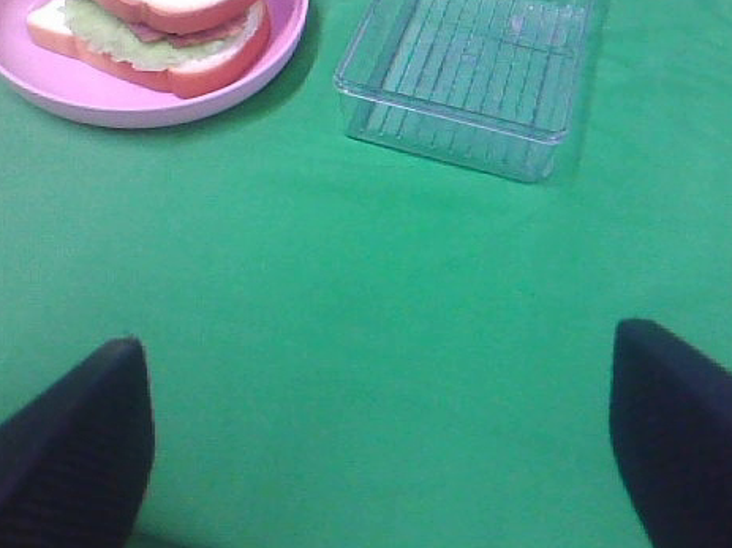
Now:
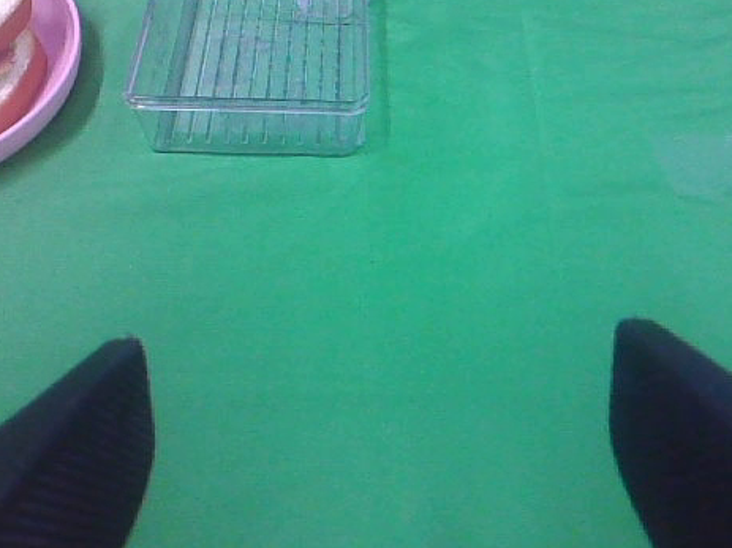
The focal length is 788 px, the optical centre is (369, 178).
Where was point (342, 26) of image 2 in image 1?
[551, 54]
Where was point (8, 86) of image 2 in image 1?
[234, 48]
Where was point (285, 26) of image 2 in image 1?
[494, 43]
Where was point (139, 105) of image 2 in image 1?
[345, 89]
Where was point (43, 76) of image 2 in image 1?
[264, 45]
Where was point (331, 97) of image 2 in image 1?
[526, 122]
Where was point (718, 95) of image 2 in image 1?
out of view
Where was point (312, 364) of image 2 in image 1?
[452, 378]
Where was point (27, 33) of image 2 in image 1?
[260, 4]
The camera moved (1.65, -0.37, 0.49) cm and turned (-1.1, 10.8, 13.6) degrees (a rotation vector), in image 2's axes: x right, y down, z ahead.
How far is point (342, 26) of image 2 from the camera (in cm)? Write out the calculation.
In image 1: (551, 54)
Lens distortion: small
Corrected for the turn = (551, 54) rotated by (1.1, -10.8, -13.6) degrees = (366, 20)
Disparity in x = 366 − 342 = 24 px
Pixels from centre = 366 − 369 = -3 px
Depth = (focal length × move right − pixels from centre × move ahead) / disparity = (788 × 1.65 − (-3) × 0.49) / 24 = (1300.2 − (-1.47)) / 24 = 1301.67 / 24 = 54.2 cm
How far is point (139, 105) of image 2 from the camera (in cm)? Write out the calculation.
In image 1: (345, 89)
Lens distortion: small
Corrected for the turn = (345, 89) rotated by (1.1, -10.8, -13.6) degrees = (172, 97)
Disparity in x = 172 − 139 = 33 px
Pixels from centre = 172 − 369 = -197 px
Depth = (focal length × move right − pixels from centre × move ahead) / disparity = (788 × 1.65 − (-197) × 0.49) / 33 = (1300.2 − (-96.53)) / 33 = 1396.73 / 33 = 42.3 cm
